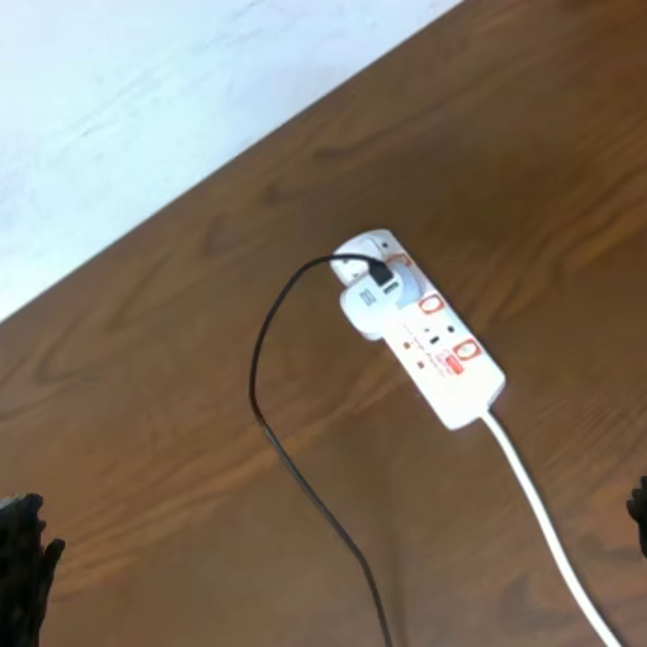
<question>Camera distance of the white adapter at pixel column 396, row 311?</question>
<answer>About 52.4 centimeters.</answer>
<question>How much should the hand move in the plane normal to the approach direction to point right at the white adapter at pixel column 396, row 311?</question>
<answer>The gripper should go 6.4 centimeters to the right and 14.8 centimeters down.</answer>
